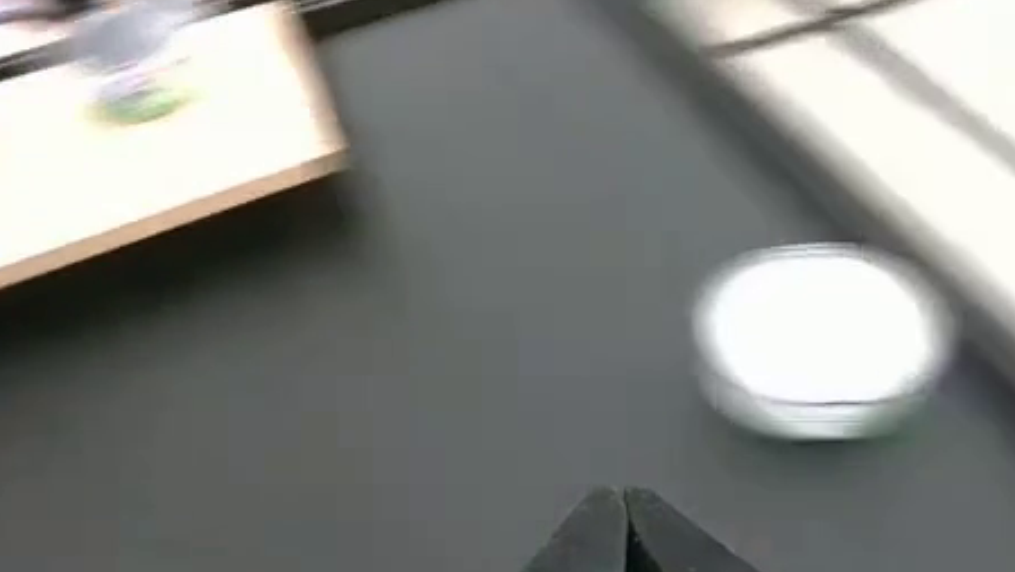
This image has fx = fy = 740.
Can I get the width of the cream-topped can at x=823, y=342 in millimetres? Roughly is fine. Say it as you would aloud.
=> one hundred fourteen millimetres
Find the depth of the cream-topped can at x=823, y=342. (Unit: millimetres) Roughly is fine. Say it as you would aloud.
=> two hundred ninety-three millimetres
